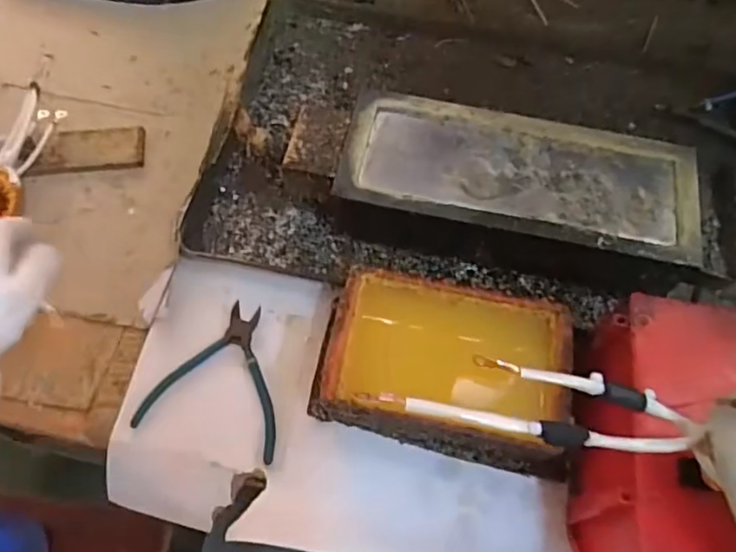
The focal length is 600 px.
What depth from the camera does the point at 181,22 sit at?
0.77 metres

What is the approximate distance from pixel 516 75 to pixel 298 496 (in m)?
0.55

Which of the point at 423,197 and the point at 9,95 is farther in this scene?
the point at 9,95

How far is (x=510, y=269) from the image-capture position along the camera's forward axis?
0.61m

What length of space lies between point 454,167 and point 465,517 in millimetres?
319

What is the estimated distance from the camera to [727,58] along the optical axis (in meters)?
0.77

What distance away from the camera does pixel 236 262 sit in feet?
1.97

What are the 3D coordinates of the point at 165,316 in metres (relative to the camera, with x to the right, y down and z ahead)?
(-0.192, 0.038, 0.566)

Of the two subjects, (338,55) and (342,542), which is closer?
(342,542)

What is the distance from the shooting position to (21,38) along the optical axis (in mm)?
771

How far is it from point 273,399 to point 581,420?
0.26 meters

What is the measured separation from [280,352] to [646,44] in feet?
2.10

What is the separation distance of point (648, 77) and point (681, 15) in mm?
153

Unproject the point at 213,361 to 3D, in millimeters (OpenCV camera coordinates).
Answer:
(-143, 79, 554)

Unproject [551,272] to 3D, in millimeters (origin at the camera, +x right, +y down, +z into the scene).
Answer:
(187, -3, 609)

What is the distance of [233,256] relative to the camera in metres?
0.60

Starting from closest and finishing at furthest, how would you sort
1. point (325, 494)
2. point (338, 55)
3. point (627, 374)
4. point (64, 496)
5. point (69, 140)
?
1. point (627, 374)
2. point (325, 494)
3. point (64, 496)
4. point (69, 140)
5. point (338, 55)

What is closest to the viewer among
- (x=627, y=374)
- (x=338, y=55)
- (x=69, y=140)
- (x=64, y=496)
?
(x=627, y=374)

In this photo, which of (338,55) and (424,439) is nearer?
(424,439)

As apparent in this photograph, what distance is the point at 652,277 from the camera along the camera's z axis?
0.56 m

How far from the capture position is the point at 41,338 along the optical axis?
588 millimetres

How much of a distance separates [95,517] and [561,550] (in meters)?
0.44

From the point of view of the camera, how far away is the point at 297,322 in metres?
0.58
